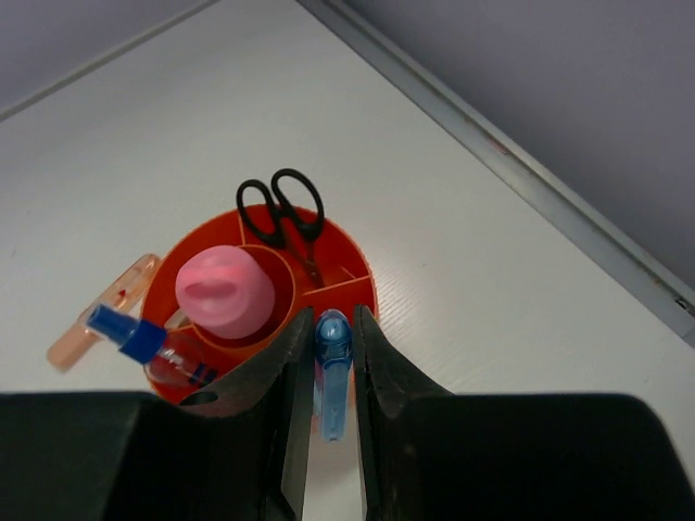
(1) how far apart the surface at (464, 333) and the surface at (222, 40)
Answer in millimetres.
Solution: 444
(2) Tell me how far it is between the surface at (569, 107) and the surface at (230, 198). Answer in millimetres.
Solution: 312
(3) From where the camera is, is the surface at (230, 198) the more distant one compared to the surface at (222, 40)? (Y/N)
Solution: N
